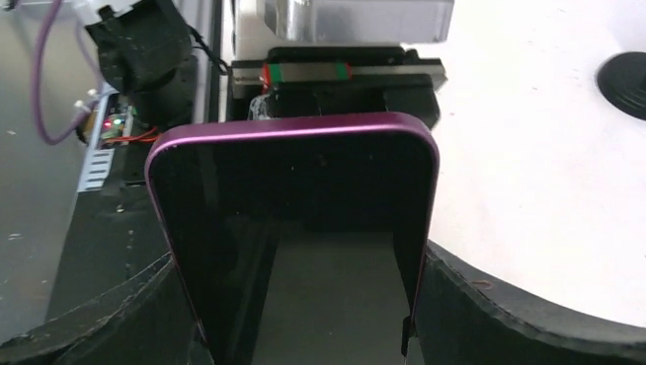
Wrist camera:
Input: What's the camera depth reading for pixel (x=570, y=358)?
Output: I'd estimate 70 mm.
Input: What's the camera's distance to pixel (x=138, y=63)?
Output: Maybe 398 mm.
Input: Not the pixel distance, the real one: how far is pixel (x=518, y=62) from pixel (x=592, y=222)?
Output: About 247 mm apart.
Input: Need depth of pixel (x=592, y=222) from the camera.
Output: Estimated at 431 mm.
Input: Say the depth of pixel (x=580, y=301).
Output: Around 381 mm.
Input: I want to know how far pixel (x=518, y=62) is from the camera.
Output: 578 mm.
